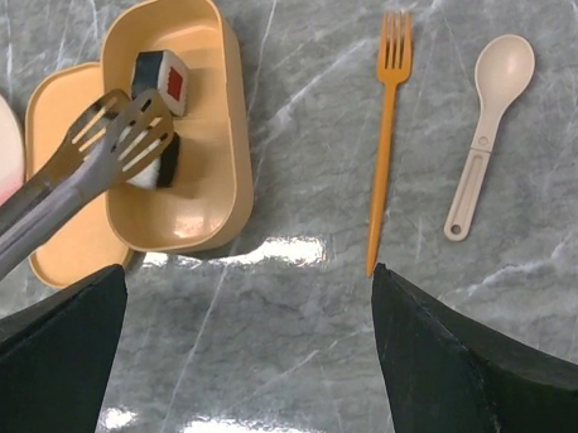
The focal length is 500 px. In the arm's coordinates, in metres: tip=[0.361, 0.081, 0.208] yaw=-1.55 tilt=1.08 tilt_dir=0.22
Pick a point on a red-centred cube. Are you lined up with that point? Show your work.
Red-centred cube: at (163, 77)
Where the gripper would land, going straight down: (360, 292)
Error right in the picture: about -0.125 m
Error up in the picture: about 0.150 m
Picture right, in the arm's axes = (cos(yaw), sin(yaw)) = (cos(-1.55), sin(-1.55)) = (0.021, -1.000)
Picture up, in the arm's axes = (-sin(yaw), cos(yaw)) = (1.000, 0.021)
Move = error right * picture right + error up * picture up = -0.125 * (0.021, -1.000) + 0.150 * (1.000, 0.021) = (0.147, 0.128) m
New position = tip + move = (0.361, 0.081) + (0.147, 0.128) = (0.508, 0.209) m
Distance to move = sqrt(0.147^2 + 0.128^2) = 0.195 m
Lined up (within 0.02 m)? 0.195 >= 0.02, so no
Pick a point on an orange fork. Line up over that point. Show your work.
Orange fork: at (388, 138)
Where the gripper would land, going straight down: (360, 292)
Error right in the picture: about 0.023 m
Error up in the picture: about 0.102 m
Picture right, in the arm's axes = (cos(yaw), sin(yaw)) = (cos(-1.55), sin(-1.55)) = (0.021, -1.000)
Picture up, in the arm's axes = (-sin(yaw), cos(yaw)) = (1.000, 0.021)
Move = error right * picture right + error up * picture up = 0.023 * (0.021, -1.000) + 0.102 * (1.000, 0.021) = (0.102, -0.021) m
New position = tip + move = (0.361, 0.081) + (0.102, -0.021) = (0.463, 0.060) m
Distance to move = sqrt(0.102^2 + (-0.021)^2) = 0.104 m
Lined up before the move (within 0.02 m)? 0.104 >= 0.02, so no
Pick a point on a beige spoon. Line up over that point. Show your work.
Beige spoon: at (487, 125)
Where the gripper would land, going straight down: (360, 292)
Error right in the picture: about 0.084 m
Error up in the picture: about 0.102 m
Picture right, in the arm's axes = (cos(yaw), sin(yaw)) = (cos(-1.55), sin(-1.55)) = (0.021, -1.000)
Picture up, in the arm's axes = (-sin(yaw), cos(yaw)) = (1.000, 0.021)
Move = error right * picture right + error up * picture up = 0.084 * (0.021, -1.000) + 0.102 * (1.000, 0.021) = (0.104, -0.082) m
New position = tip + move = (0.361, 0.081) + (0.104, -0.082) = (0.465, -0.001) m
Distance to move = sqrt(0.104^2 + (-0.082)^2) = 0.132 m
Lined up before the move (within 0.02 m)? 0.132 >= 0.02, so no
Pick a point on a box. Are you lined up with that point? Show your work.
Box: at (210, 171)
Where the gripper would land, going straight down: (360, 292)
Error right in the picture: about -0.109 m
Error up in the picture: about 0.091 m
Picture right, in the arm's axes = (cos(yaw), sin(yaw)) = (cos(-1.55), sin(-1.55)) = (0.021, -1.000)
Picture up, in the arm's axes = (-sin(yaw), cos(yaw)) = (1.000, 0.021)
Move = error right * picture right + error up * picture up = -0.109 * (0.021, -1.000) + 0.091 * (1.000, 0.021) = (0.089, 0.111) m
New position = tip + move = (0.361, 0.081) + (0.089, 0.111) = (0.450, 0.192) m
Distance to move = sqrt(0.089^2 + 0.111^2) = 0.142 m
Lined up (within 0.02 m)? 0.142 >= 0.02, so no
